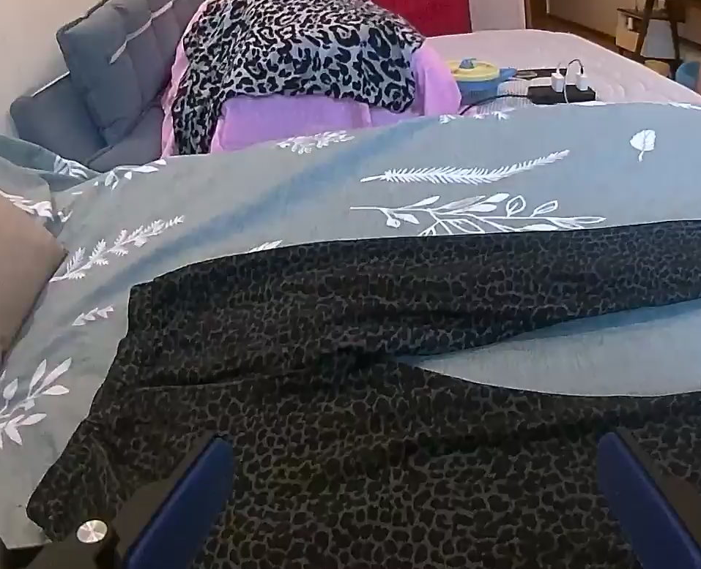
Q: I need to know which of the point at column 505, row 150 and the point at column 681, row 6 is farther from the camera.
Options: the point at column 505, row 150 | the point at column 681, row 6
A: the point at column 681, row 6
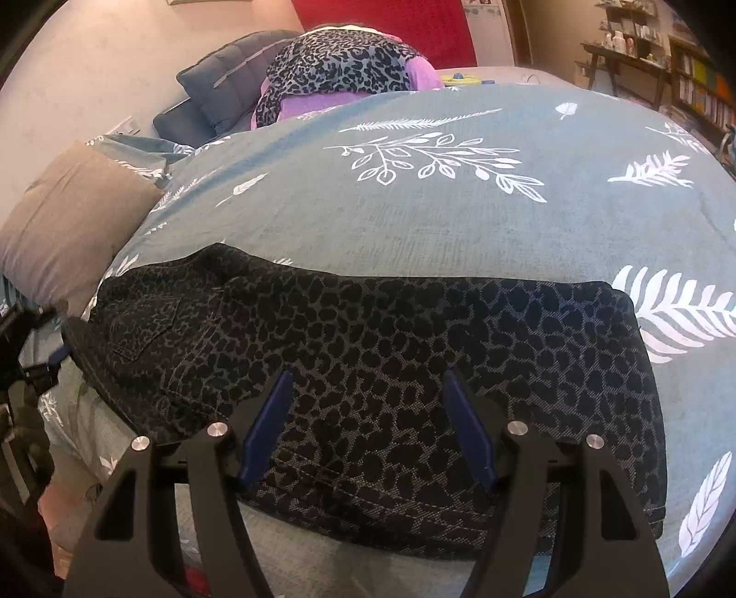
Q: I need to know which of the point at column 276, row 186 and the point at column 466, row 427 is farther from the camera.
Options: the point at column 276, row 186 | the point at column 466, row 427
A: the point at column 276, row 186
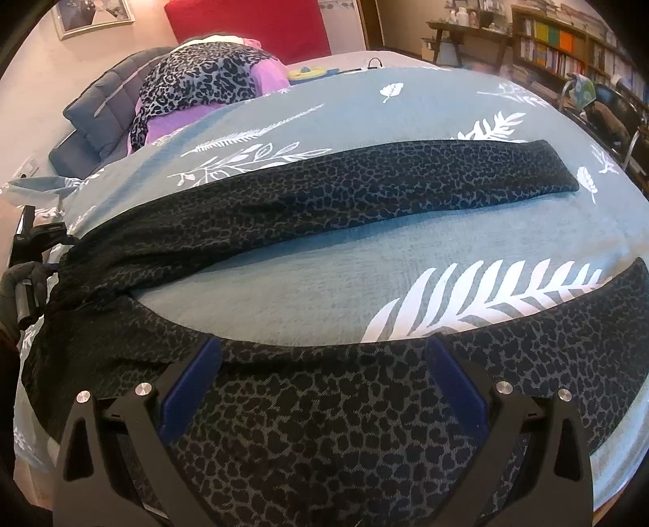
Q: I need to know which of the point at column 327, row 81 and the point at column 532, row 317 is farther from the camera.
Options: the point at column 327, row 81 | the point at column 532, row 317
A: the point at column 327, row 81
